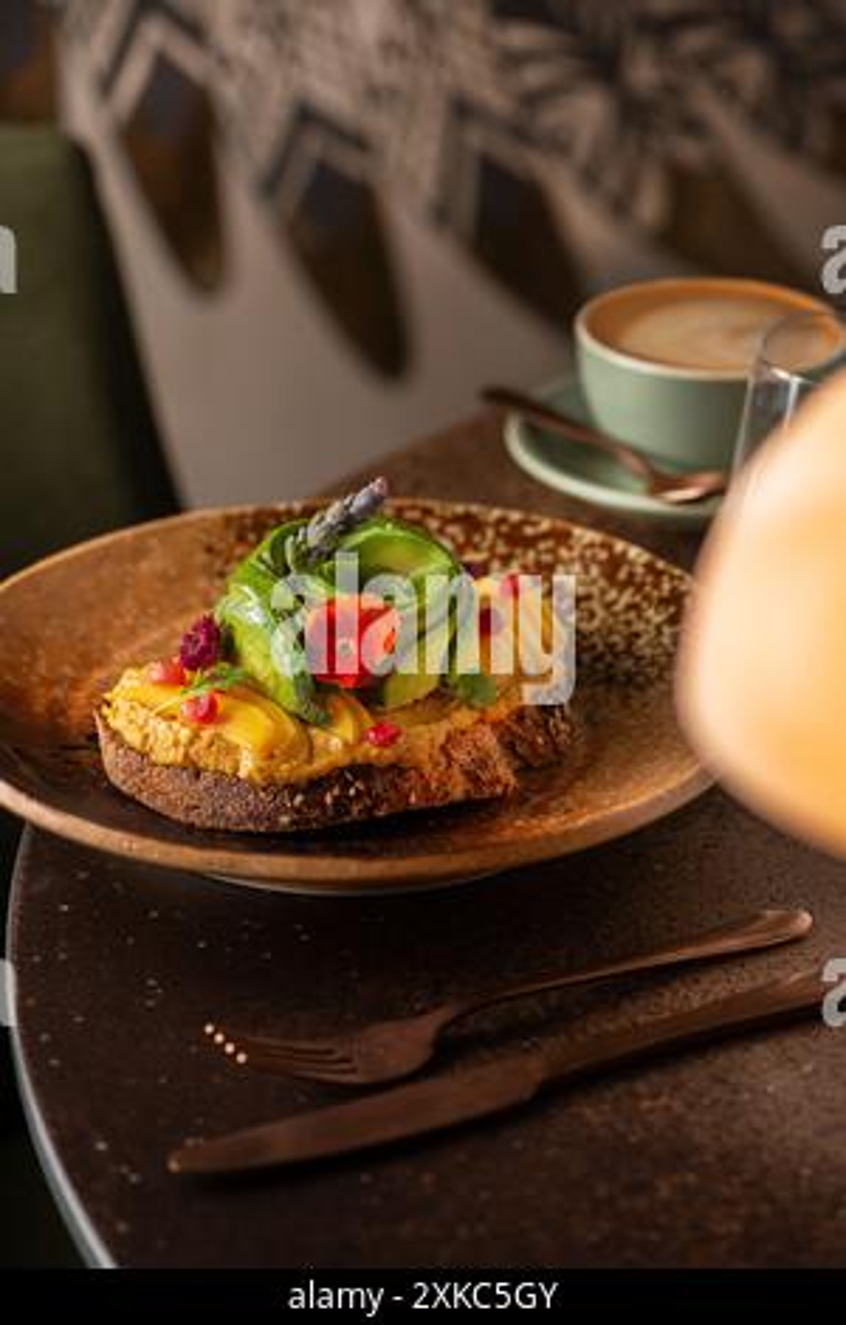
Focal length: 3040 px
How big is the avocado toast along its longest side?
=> 0.14 m
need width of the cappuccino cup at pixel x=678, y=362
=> 0.10 m
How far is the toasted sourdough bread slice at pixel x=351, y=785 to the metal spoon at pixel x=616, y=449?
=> 0.32 m
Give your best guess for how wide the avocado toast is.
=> 0.09 m
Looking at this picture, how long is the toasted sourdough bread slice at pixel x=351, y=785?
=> 0.13 m
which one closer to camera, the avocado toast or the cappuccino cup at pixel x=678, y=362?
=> the avocado toast
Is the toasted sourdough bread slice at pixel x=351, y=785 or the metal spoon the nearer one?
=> the toasted sourdough bread slice
